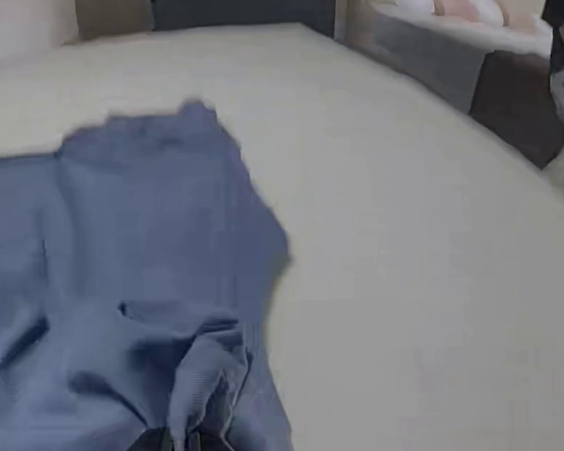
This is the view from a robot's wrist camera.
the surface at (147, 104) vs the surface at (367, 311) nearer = The surface at (367, 311).
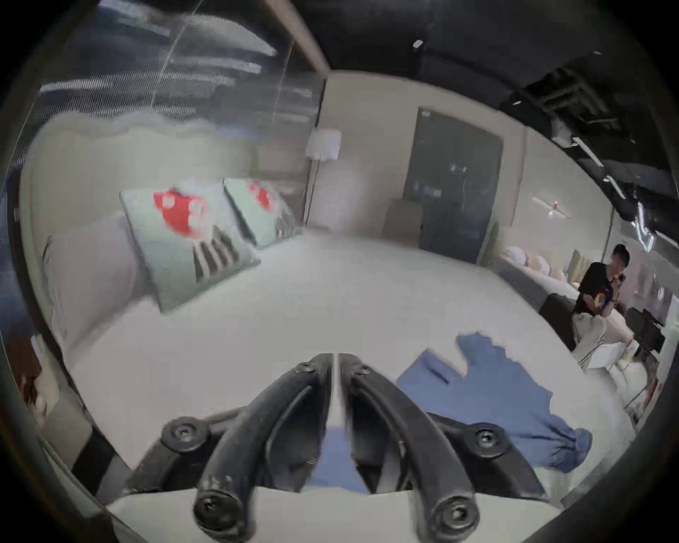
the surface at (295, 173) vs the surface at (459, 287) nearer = The surface at (459, 287).
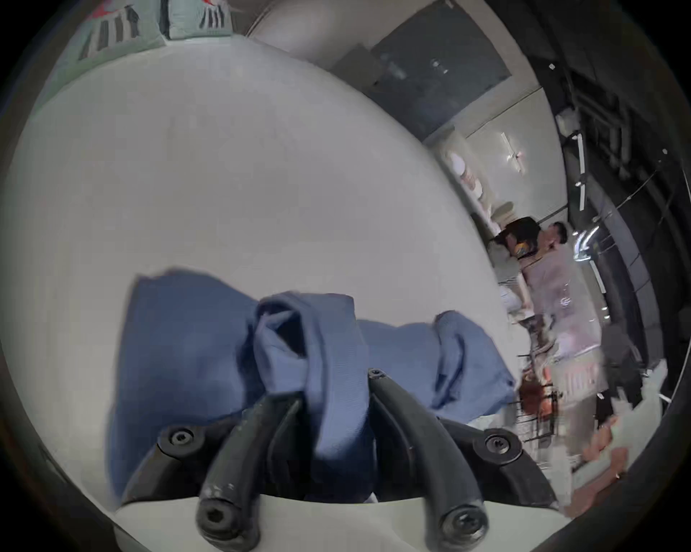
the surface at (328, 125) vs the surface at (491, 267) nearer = The surface at (328, 125).
